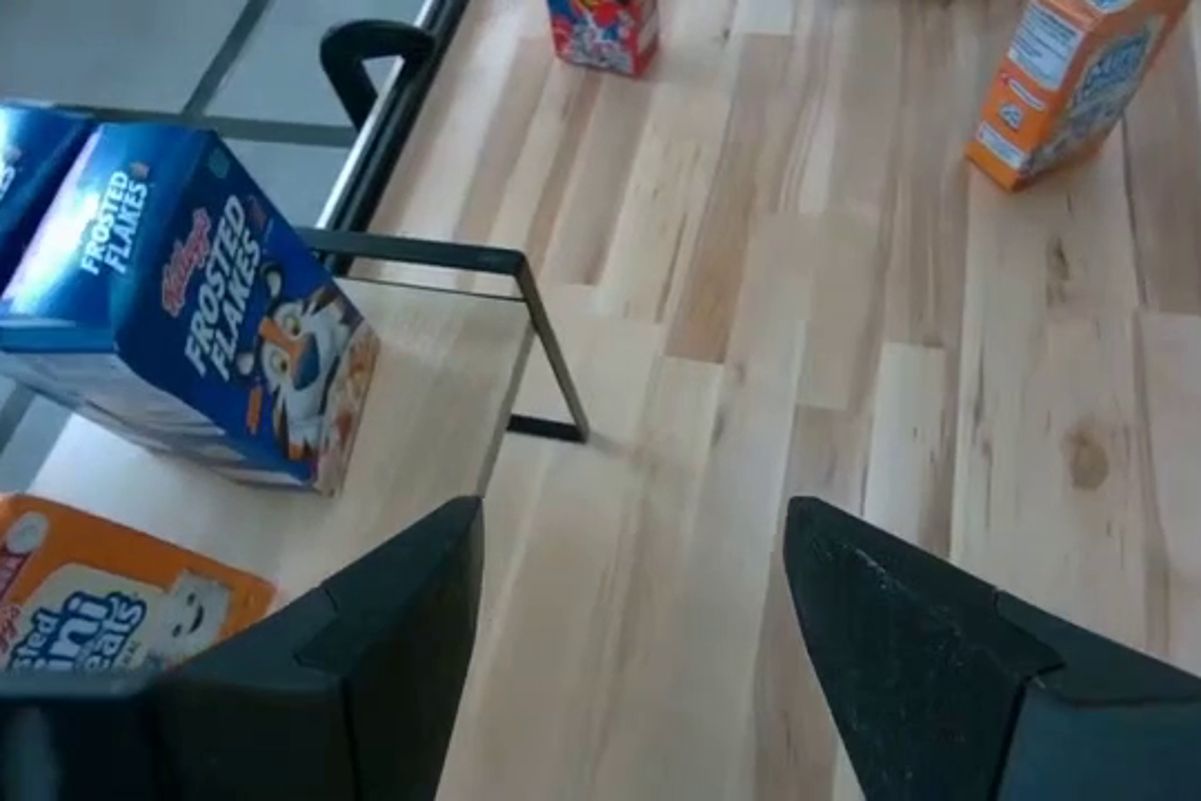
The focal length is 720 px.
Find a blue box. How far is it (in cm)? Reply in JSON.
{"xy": [176, 310], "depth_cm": 19.5}
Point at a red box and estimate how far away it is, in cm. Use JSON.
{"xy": [601, 52], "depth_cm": 54.9}
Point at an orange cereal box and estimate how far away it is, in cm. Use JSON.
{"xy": [12, 586], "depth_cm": 16.8}
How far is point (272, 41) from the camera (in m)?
2.094
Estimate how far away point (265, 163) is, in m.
1.870
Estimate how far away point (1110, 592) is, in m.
0.353
